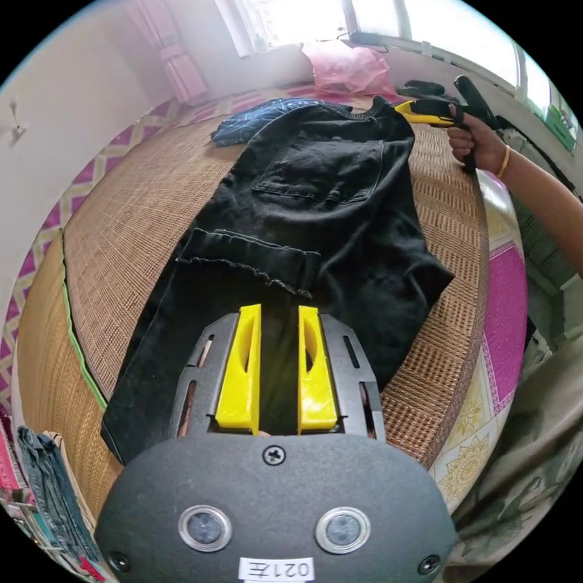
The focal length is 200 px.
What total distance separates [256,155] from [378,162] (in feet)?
0.789

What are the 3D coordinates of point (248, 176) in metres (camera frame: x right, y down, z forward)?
(-0.079, -0.222, 0.337)

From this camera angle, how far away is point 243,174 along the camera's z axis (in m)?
0.341

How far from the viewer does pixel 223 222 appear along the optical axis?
0.984ft

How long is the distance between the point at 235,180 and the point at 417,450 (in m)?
0.508

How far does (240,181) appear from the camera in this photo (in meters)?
0.334

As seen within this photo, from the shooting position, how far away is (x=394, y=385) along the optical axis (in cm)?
19.7

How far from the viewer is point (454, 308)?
220 millimetres

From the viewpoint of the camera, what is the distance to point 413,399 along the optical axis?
0.606 feet

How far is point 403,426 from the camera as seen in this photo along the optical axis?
0.174m

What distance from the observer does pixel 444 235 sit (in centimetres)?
26.5

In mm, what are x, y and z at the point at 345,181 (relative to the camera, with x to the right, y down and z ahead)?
(91, -183, 293)

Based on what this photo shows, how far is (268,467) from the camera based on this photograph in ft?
0.132

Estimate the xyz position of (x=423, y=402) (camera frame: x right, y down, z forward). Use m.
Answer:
(0.161, 0.128, 0.181)

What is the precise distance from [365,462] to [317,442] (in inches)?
0.64
